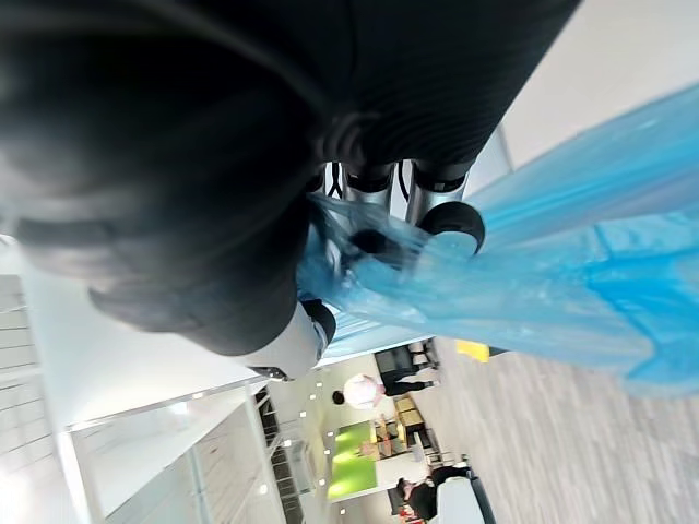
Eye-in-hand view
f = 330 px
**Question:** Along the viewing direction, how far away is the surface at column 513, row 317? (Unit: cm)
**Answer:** About 11.9 centimeters from the camera.

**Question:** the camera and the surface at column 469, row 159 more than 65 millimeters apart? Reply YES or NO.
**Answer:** YES.

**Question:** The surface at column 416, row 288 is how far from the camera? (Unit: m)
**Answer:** I'd say 0.115 meters.

